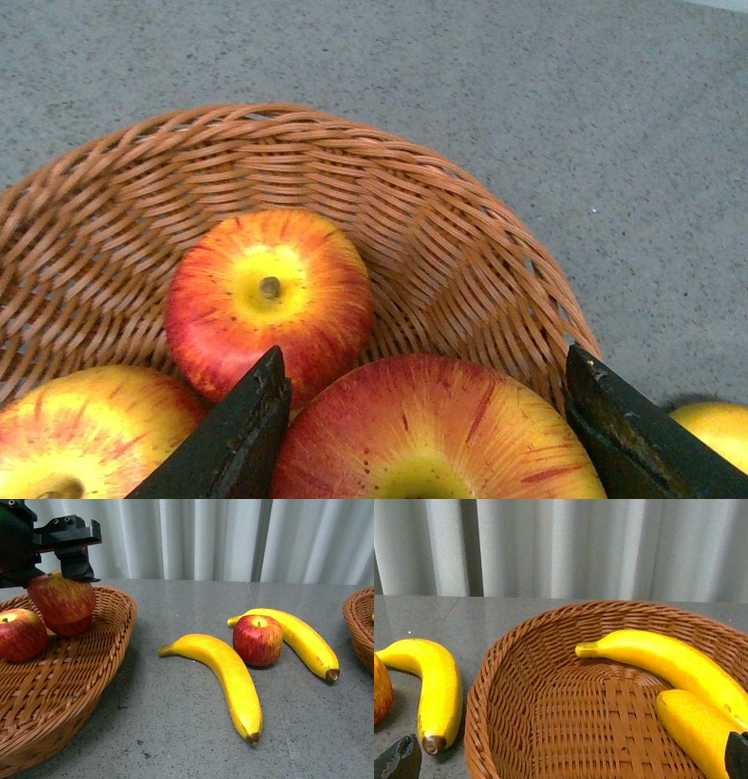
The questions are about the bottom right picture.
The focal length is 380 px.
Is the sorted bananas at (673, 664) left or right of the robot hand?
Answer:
Right
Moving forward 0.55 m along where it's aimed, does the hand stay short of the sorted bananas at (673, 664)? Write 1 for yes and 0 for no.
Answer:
0
